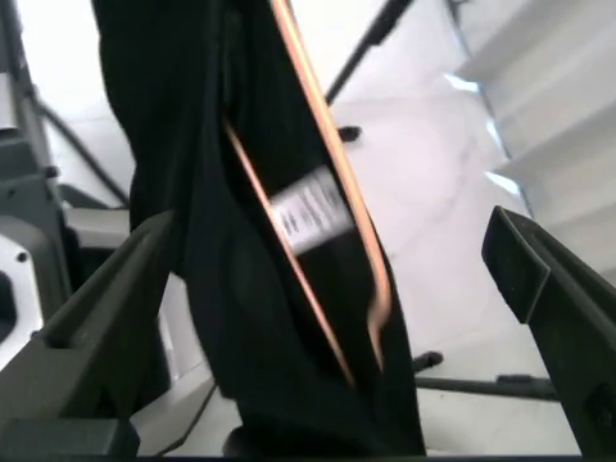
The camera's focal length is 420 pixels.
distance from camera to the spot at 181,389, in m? Depth: 0.751 m.
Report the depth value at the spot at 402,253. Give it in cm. About 126.6 cm from the camera.
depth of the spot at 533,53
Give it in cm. I'd say 129.3 cm.
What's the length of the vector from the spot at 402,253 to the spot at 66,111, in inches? Around 39.1 in.
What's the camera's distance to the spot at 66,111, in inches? The camera is 40.6 in from the spot at 66,111.
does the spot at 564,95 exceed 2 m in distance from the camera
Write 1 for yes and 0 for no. 0
